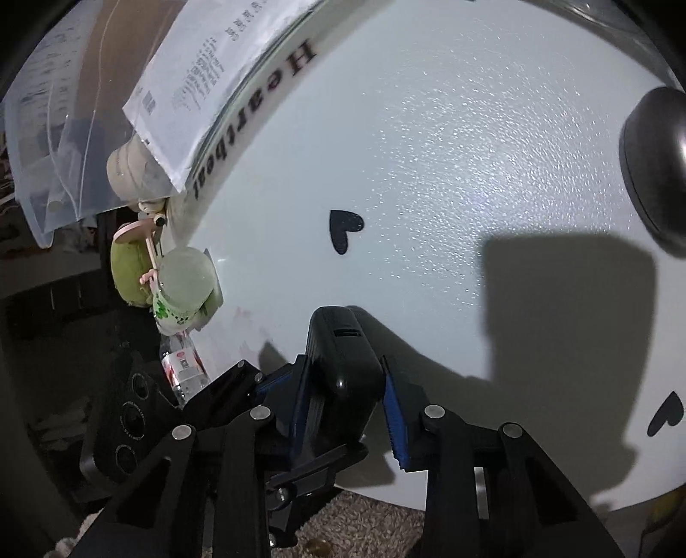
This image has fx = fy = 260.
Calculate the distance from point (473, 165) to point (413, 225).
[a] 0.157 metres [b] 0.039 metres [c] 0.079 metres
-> b
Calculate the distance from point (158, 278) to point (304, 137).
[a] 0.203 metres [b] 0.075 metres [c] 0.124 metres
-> a
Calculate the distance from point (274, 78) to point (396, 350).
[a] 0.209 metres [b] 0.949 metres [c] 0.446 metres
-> a
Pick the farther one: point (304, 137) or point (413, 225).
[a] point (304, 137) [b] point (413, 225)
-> a
